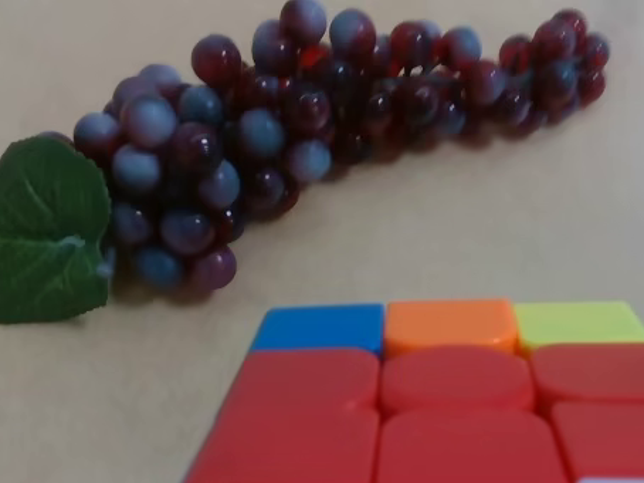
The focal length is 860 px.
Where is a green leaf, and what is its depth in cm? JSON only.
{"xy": [34, 233], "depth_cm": 29.6}
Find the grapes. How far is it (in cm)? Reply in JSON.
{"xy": [341, 111], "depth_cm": 35.2}
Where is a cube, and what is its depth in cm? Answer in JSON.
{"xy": [470, 479], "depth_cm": 8.1}
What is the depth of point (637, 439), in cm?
8.7
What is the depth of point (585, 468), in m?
0.082
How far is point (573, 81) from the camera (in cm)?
38.5
